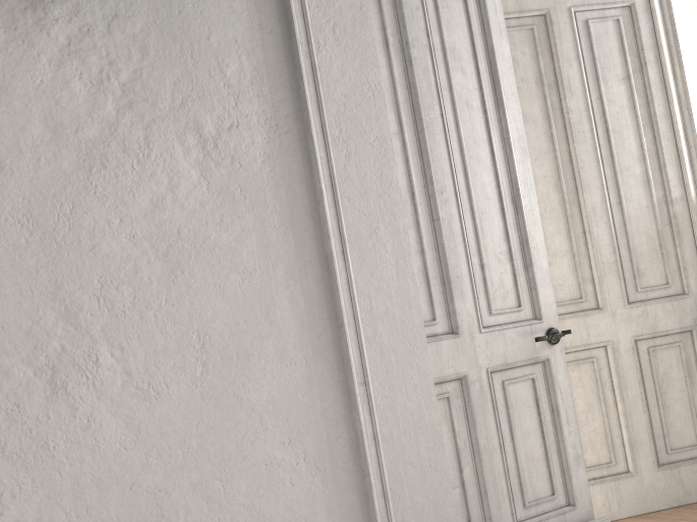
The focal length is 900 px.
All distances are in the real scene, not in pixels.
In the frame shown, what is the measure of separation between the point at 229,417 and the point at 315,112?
4.10 ft

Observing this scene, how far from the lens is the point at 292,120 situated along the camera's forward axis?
356 cm

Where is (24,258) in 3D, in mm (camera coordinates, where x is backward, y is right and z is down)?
(-2952, -1038, -5)

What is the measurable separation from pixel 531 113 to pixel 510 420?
170cm

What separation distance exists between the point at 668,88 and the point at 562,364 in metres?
1.73

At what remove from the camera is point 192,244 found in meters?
3.26

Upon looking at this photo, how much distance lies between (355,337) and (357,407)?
0.91ft

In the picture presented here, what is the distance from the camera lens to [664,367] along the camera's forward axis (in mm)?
4642

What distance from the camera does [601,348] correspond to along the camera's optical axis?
15.1 feet

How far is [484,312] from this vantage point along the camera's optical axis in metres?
3.94

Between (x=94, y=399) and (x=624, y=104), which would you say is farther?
(x=624, y=104)

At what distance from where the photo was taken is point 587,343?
4.58m

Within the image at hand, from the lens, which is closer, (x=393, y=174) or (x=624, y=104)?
(x=393, y=174)

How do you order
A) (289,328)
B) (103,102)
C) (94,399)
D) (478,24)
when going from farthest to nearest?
(478,24)
(289,328)
(103,102)
(94,399)

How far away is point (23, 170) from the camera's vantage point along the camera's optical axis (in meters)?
3.00

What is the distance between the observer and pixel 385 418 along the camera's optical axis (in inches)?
139

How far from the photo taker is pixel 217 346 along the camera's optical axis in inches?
127

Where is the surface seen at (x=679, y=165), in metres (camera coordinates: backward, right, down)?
(-4.77, 1.77, -0.51)

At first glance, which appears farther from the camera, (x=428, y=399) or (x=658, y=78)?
(x=658, y=78)

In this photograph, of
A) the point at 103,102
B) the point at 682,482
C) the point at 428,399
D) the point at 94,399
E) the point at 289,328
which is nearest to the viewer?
the point at 94,399

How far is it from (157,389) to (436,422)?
118 cm

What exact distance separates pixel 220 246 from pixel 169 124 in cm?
47

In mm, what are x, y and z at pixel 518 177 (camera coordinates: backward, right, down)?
(-4151, 785, -385)
